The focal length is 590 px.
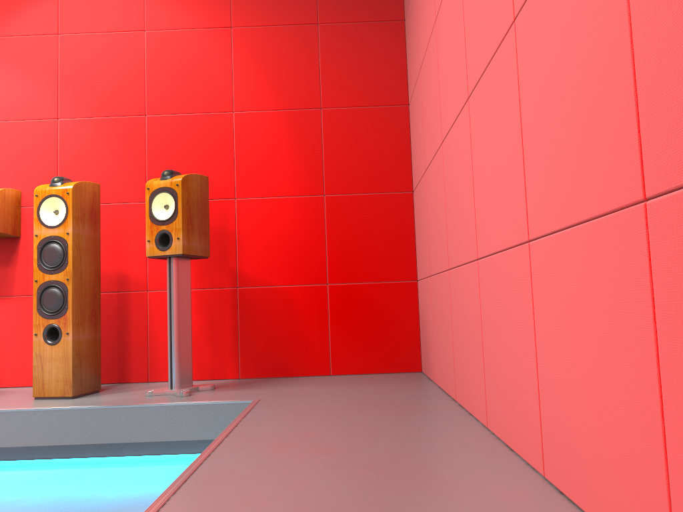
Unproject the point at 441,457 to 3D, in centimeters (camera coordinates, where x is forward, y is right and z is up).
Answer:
(145, 24, -49)

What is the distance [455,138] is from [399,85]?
1444 mm

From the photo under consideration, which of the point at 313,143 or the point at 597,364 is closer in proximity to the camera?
the point at 597,364

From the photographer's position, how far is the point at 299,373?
3.24m

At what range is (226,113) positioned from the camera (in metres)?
3.36

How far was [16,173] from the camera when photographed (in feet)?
11.0

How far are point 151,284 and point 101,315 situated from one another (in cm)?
32

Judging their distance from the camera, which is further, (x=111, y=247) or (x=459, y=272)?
(x=111, y=247)

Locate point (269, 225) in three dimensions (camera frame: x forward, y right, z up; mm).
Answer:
(3307, -401, 173)

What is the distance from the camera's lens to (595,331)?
3.13ft

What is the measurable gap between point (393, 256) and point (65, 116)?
2.03m

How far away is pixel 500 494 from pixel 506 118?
33.1 inches

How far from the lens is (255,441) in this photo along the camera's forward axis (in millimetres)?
1692

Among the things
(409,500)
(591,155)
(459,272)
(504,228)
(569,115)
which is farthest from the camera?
(459,272)

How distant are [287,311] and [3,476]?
1.50 meters

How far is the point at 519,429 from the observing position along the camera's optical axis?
4.61ft

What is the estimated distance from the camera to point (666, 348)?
745 millimetres

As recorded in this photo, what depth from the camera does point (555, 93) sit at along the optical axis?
1.09m

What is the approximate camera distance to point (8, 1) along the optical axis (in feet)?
11.3

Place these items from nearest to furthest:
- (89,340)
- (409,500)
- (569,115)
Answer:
(569,115), (409,500), (89,340)

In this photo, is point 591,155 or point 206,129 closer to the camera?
point 591,155

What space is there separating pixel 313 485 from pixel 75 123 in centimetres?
285

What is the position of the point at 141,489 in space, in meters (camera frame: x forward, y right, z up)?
(2.12, -0.72, -0.84)
